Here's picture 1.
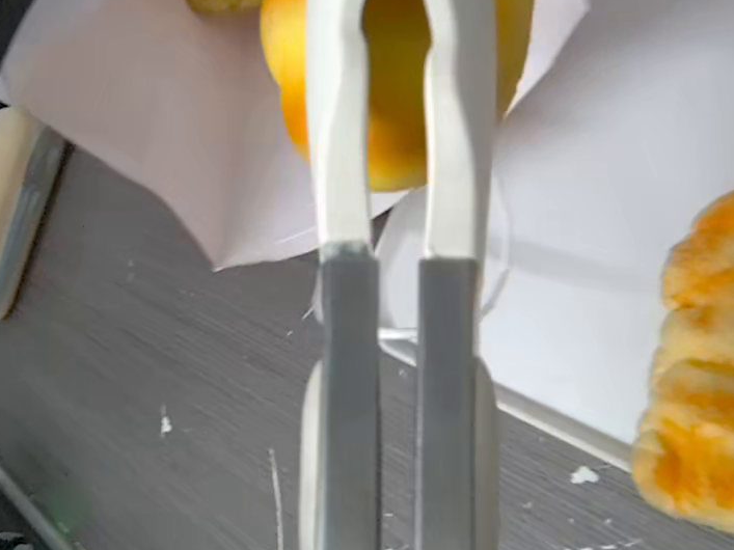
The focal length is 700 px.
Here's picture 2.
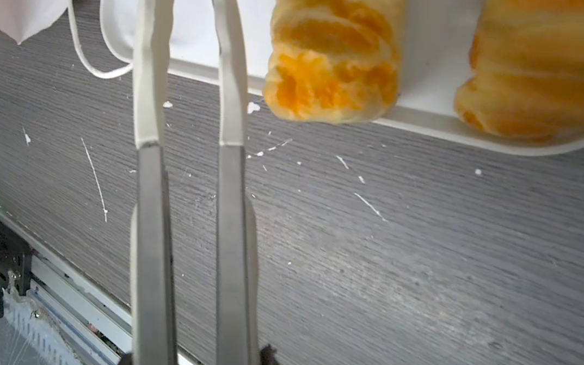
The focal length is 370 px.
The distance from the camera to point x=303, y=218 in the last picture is 9 inches.
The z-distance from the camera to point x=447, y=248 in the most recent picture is 8 inches.
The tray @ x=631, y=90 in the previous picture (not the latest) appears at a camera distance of 13 inches.
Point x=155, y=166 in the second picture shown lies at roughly 3 inches from the camera.
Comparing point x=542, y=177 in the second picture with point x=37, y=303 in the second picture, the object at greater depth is point x=37, y=303 in the second picture.
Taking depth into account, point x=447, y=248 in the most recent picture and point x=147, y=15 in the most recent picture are 7 inches apart.
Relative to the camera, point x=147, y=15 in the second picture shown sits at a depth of 4 inches.
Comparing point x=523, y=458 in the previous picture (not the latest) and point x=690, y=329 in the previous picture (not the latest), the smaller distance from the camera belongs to point x=690, y=329 in the previous picture (not the latest).
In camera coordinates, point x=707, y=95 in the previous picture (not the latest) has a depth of 12 inches.
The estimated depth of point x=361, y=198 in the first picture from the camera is 3 inches.
